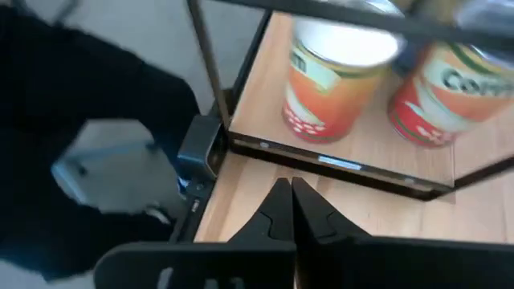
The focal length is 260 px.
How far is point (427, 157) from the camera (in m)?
0.220
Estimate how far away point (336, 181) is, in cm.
25.9
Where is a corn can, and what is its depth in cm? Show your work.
Location: (455, 91)
Edge pixels: (413, 71), (483, 121)
Apparent size = √((483 − 413)² + (121 − 71)²) = 86 px
Real size ≈ 5.9 cm
Depth = focal length × real size ÷ apparent size = 260 × 5.9 ÷ 86 = 17.8 cm
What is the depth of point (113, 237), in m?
0.623
